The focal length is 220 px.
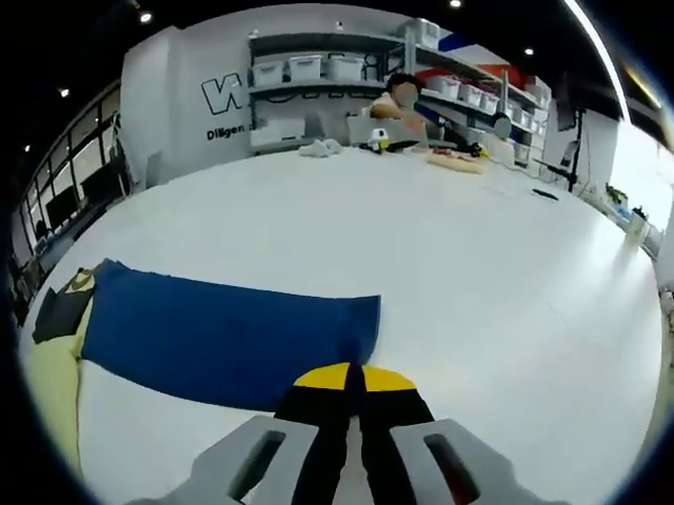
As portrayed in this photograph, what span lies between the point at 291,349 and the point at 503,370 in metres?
0.151

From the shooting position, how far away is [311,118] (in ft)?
6.790

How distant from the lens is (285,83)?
4.370 ft

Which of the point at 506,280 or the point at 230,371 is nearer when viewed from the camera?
the point at 230,371

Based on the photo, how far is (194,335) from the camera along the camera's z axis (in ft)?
0.463

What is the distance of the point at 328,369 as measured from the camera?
101 mm

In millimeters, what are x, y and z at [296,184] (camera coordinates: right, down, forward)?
(-108, -164, 434)

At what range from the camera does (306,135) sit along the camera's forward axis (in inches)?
85.33

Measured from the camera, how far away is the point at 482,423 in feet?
0.296

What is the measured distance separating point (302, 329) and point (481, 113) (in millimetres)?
3438

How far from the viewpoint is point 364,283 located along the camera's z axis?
0.640 feet

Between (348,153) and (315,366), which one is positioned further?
(348,153)

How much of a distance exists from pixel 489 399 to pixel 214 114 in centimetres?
279.1

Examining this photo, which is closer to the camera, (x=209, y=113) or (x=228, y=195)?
(x=228, y=195)

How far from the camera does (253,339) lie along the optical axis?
0.467ft

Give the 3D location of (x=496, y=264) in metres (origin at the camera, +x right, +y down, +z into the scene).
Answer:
(0.168, 0.001, 0.214)

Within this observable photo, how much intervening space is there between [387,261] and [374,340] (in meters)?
0.098
